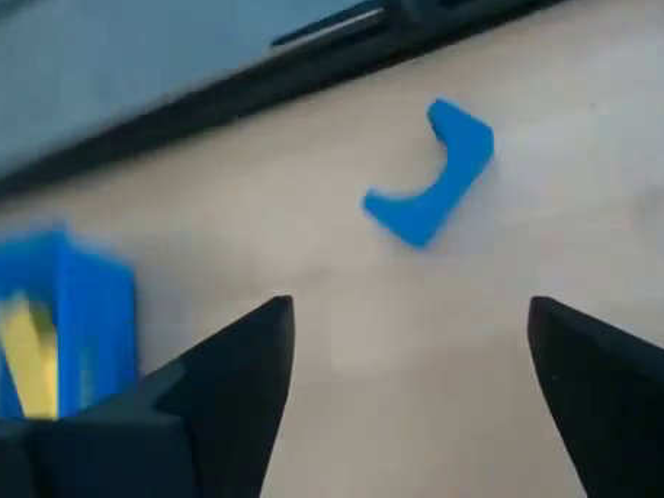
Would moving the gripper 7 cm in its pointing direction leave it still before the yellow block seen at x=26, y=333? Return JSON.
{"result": true}

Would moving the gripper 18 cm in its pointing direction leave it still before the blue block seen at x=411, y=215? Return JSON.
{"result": false}

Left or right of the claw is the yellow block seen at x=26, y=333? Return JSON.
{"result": "left"}

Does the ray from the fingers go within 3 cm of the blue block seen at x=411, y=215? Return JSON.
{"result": true}

